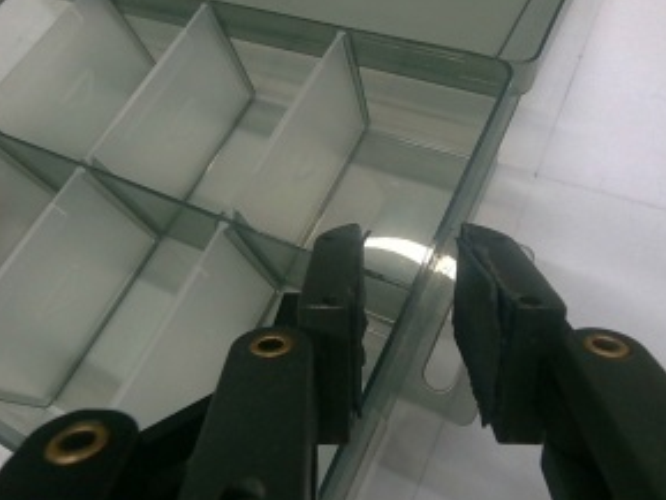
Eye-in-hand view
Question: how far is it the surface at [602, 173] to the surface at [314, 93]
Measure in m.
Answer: 0.091m

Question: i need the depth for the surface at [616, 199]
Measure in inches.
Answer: 5.7in

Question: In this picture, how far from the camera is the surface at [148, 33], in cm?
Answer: 19.4cm

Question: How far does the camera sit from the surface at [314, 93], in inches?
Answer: 5.4in

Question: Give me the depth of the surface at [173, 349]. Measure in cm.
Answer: 11.8cm

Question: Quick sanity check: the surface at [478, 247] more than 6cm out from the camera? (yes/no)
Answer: yes

